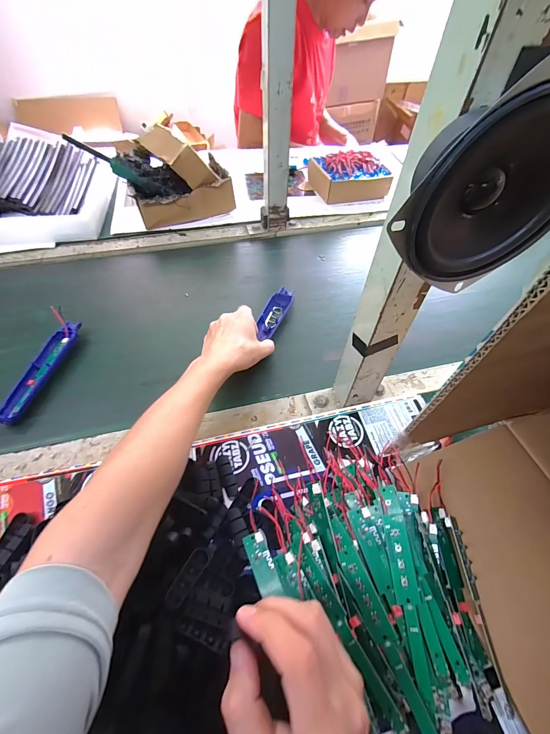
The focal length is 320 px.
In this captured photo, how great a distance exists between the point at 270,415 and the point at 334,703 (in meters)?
0.286

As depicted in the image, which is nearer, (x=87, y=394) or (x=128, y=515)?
(x=128, y=515)

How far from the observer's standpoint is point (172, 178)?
2.208 feet

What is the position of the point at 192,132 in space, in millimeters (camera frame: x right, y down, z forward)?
(-499, -1410, 1921)

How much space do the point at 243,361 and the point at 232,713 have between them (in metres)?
0.296

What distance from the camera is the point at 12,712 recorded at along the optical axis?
0.458ft

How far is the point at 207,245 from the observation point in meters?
0.689

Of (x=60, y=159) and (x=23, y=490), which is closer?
(x=23, y=490)

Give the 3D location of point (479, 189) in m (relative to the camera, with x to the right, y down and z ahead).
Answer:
(0.114, -0.099, 0.178)

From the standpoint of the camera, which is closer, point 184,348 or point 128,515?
point 128,515

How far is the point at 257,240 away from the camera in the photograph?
0.709 metres

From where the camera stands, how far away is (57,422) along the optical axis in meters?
0.434

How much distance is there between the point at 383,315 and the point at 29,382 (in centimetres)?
46.8

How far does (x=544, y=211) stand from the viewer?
7.23 inches

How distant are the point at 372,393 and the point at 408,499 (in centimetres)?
13.8

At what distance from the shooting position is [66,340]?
484mm

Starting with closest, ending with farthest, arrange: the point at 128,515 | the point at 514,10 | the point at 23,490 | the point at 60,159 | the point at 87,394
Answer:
the point at 514,10
the point at 128,515
the point at 23,490
the point at 87,394
the point at 60,159

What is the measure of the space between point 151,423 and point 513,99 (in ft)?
0.962

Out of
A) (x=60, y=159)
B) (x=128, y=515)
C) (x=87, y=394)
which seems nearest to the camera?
(x=128, y=515)

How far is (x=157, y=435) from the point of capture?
0.871 feet

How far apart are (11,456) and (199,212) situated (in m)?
0.548

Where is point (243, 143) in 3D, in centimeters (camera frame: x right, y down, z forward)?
(-9.7, -68.3, 97.8)

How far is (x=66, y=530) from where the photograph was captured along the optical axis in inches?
7.65
